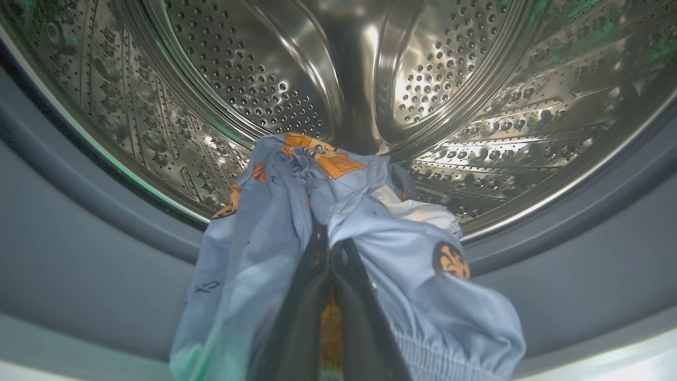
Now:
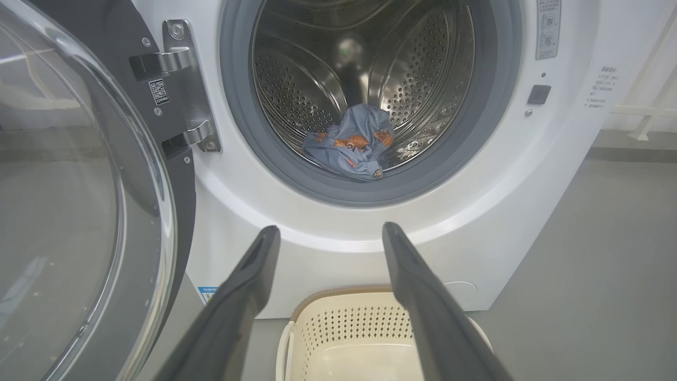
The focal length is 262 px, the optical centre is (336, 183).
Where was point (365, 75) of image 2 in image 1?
[372, 28]
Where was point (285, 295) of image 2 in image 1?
out of view
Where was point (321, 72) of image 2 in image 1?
[290, 18]
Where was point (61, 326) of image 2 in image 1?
out of view
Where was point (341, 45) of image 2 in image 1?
out of view
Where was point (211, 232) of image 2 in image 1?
out of view
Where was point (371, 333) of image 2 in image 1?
out of view
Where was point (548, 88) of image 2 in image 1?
out of view
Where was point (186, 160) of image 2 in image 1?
out of view
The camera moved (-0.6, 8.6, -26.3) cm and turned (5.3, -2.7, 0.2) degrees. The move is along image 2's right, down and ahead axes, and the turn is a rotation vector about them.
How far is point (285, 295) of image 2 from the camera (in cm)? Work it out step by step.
Match in image 1: out of view, so can't triangulate
Depth by eye ≈ 45.6 cm
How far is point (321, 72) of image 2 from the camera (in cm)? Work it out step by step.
Match in image 1: (290, 18)
Lens distortion: small
Corrected for the turn = (290, 18) rotated by (-5.3, 2.7, -0.2) degrees = (304, 51)
Shift in y = 51 − 72 = -21 px
Pixels from centre = 51 − 183 = -132 px
Depth = (focal length × move down − pixels from centre × move ahead) ÷ shift = (262 × 8.6 − (-132) × (-26.3)) ÷ (-21) = (2253.2 − 3471.6) ÷ (-21) = -1218.4 ÷ (-21) = 58.0 cm
